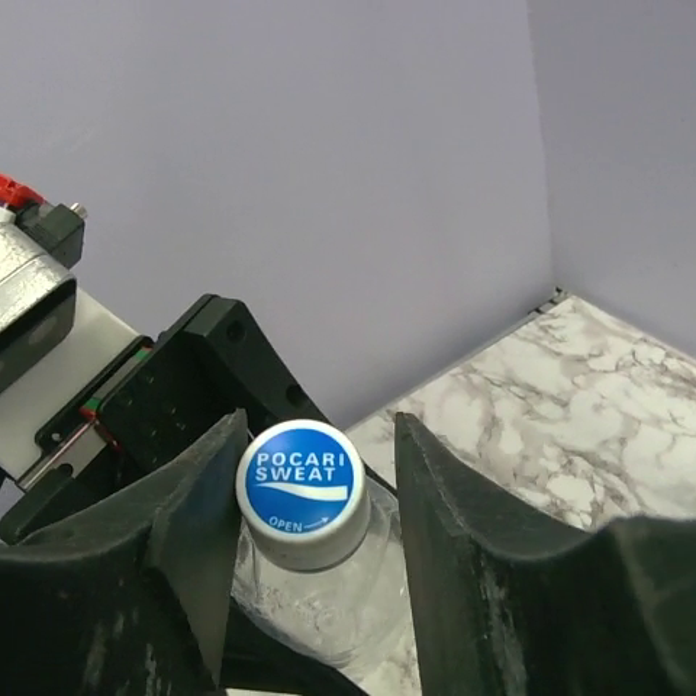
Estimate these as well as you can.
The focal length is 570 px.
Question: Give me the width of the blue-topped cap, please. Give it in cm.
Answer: 2.7

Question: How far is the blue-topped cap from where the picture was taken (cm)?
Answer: 12.3

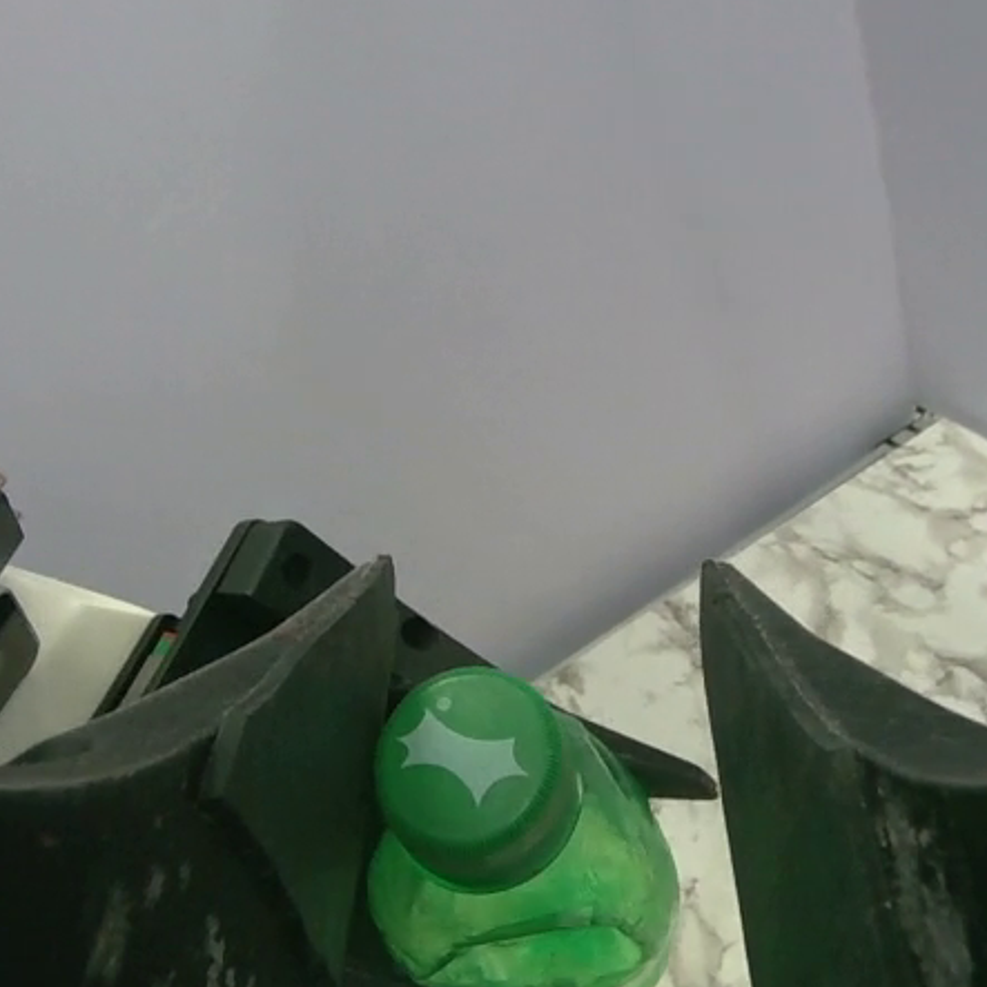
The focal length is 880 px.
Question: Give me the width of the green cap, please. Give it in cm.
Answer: 2.8

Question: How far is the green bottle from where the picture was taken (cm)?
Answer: 13.8

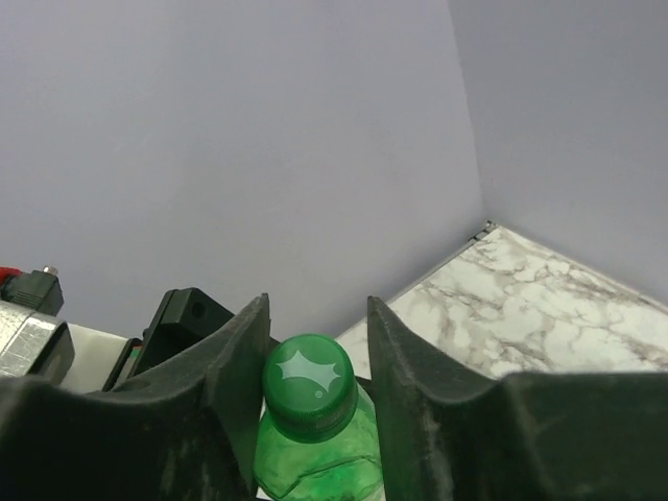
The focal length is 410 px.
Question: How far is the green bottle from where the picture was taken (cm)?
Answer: 15.1

